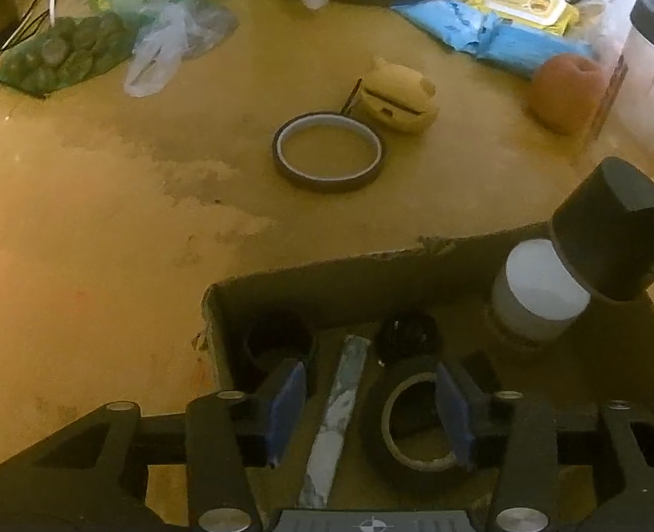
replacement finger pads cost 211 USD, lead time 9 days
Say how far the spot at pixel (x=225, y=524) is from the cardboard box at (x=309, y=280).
Approximately 197 mm
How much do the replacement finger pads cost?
211 USD
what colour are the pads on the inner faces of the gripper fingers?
Dark blue
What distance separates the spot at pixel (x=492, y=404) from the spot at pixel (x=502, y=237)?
Approximately 182 mm
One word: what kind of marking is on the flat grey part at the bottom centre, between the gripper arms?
Crosshair
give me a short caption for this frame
Gripper over a box of assorted items
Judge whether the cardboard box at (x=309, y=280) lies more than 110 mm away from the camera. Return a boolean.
True
